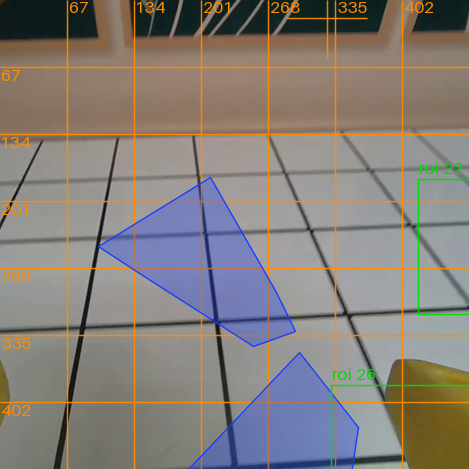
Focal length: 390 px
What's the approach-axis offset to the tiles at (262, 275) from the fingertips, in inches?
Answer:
8.2
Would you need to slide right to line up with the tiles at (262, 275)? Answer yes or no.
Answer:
Yes
